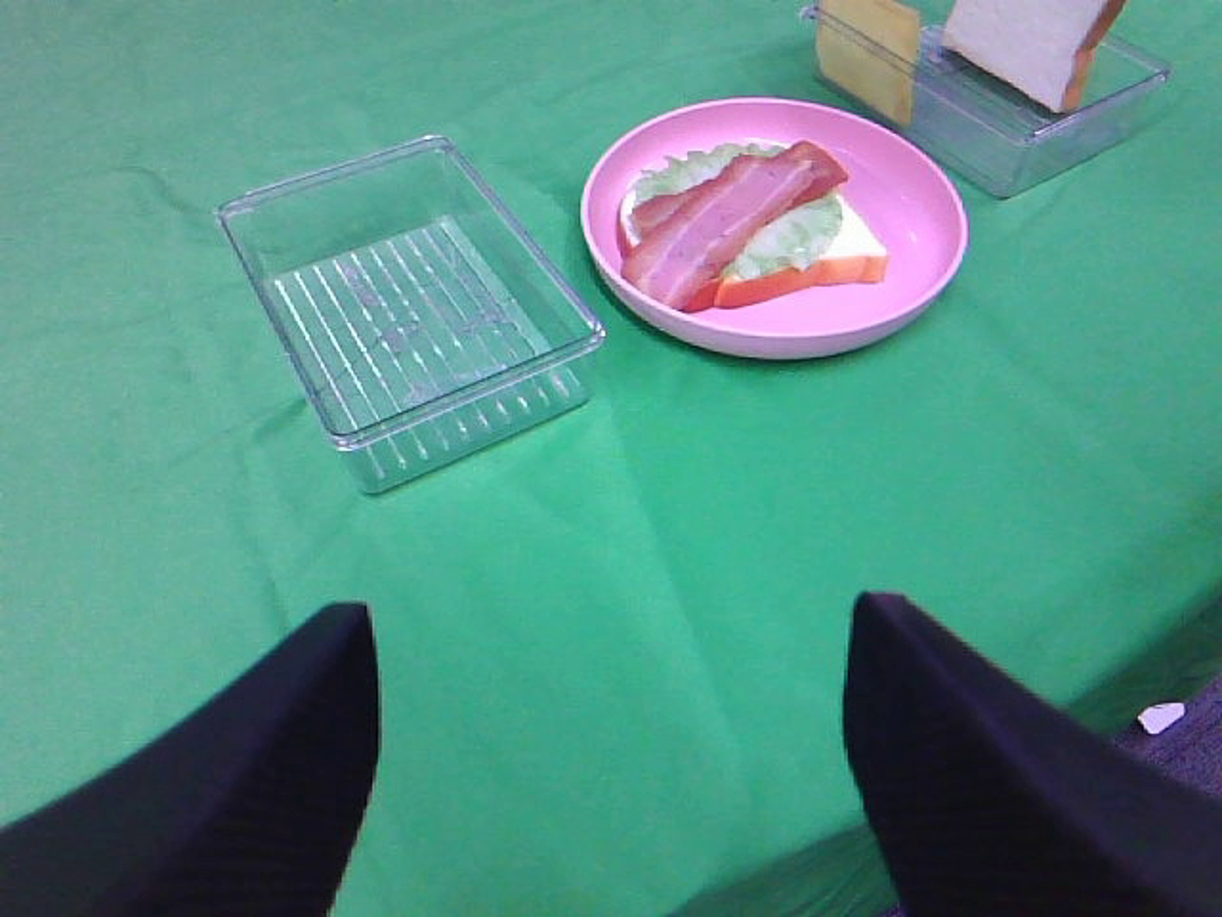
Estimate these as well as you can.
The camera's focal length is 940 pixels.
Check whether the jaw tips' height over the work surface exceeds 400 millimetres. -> No.
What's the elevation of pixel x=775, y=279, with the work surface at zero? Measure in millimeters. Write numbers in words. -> Nineteen millimetres.
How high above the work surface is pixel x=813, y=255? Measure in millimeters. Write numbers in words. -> Twenty-five millimetres.
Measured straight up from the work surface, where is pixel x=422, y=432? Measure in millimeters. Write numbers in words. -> Thirty-three millimetres.
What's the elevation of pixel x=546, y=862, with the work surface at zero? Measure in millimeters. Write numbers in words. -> Zero millimetres.
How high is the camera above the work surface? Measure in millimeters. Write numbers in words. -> Three hundred fifty-seven millimetres.
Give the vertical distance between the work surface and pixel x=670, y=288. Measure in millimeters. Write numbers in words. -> Twenty-three millimetres.
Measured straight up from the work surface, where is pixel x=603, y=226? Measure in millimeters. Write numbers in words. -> Nineteen millimetres.
